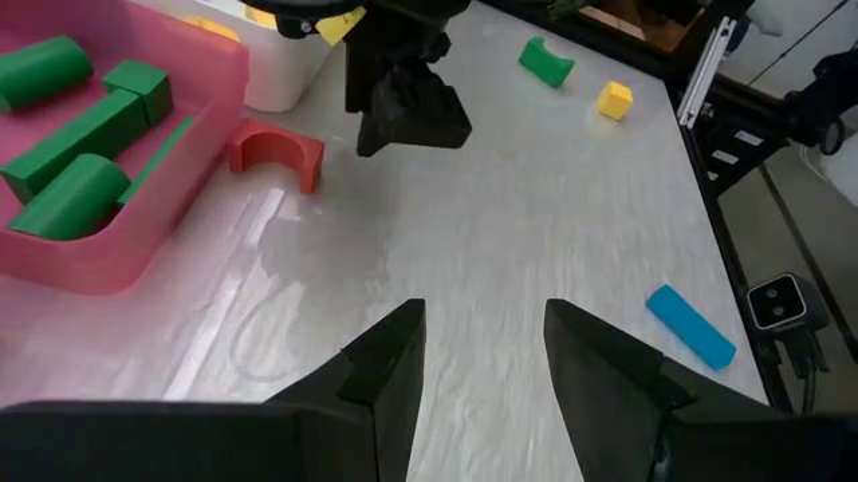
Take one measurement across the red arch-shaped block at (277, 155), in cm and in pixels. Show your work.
Real span ~ 6.5 cm
Opposite edges: (228, 140), (319, 168)
Apparent span = sqrt((319 - 228)**2 + (168 - 140)**2) = 95 px
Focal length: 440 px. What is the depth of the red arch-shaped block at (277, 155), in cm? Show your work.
Distance = focal length * real span / apparent span = 440 * 6.5 / 95 = 30.1 cm
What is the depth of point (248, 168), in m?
0.325
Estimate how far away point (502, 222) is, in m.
0.378
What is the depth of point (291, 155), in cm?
32.9
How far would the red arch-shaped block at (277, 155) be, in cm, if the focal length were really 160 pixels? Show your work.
Distance = focal length * real span / apparent span = 160 * 6.5 / 95 = 10.9 cm
